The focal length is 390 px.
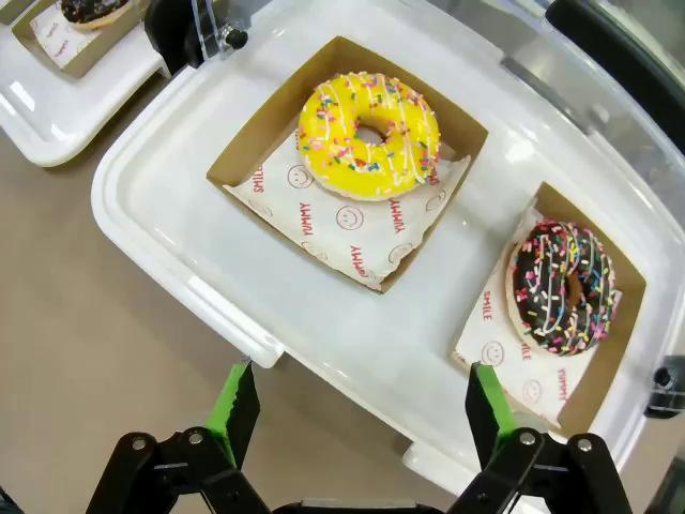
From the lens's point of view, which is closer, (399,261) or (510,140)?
(399,261)

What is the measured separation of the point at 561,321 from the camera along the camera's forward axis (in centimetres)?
21.8

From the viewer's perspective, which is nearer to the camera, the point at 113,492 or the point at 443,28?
the point at 113,492

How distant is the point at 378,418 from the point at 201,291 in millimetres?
138

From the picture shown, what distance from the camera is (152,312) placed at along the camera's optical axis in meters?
0.237

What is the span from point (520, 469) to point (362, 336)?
170mm

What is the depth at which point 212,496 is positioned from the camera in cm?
7.1

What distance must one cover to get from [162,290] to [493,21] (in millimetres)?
321

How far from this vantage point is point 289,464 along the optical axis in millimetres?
230

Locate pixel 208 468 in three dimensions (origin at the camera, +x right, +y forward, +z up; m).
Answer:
(-0.033, 0.082, -0.050)

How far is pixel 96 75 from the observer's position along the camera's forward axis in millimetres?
255

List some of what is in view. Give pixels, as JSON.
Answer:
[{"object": "yellow donut", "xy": [369, 135]}]

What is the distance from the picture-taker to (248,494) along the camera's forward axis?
7.3cm

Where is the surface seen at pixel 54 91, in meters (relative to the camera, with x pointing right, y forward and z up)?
(-0.256, 0.250, 0.153)

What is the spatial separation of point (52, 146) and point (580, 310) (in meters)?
0.395

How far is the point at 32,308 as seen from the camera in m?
0.226

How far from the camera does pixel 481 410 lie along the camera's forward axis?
0.114m

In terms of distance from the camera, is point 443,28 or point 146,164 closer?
point 146,164
